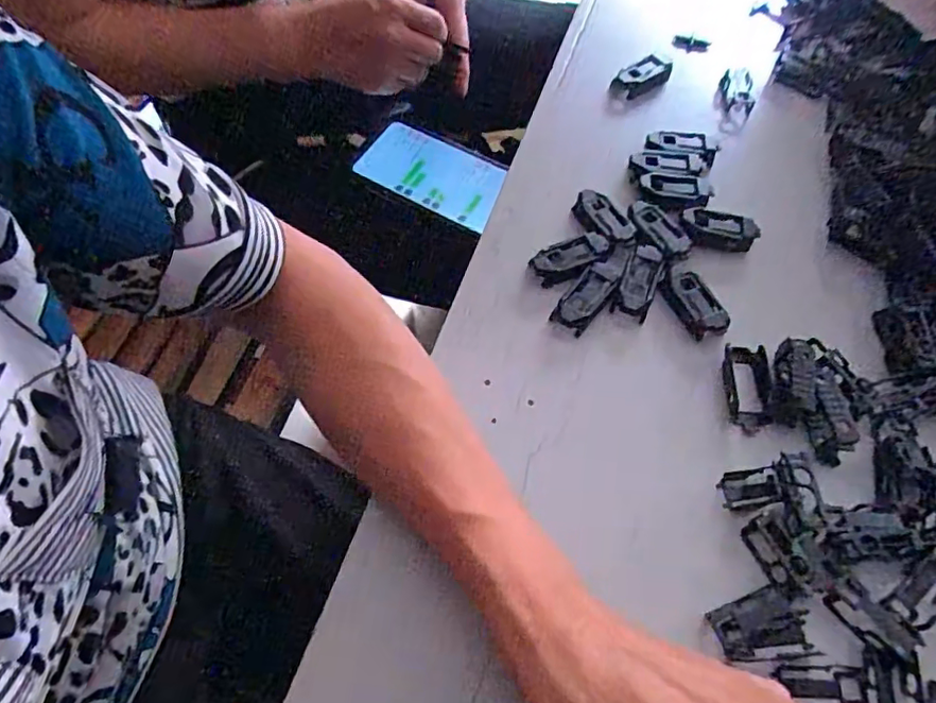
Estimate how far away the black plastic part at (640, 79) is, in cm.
46.6
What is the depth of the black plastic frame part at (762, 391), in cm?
33.9
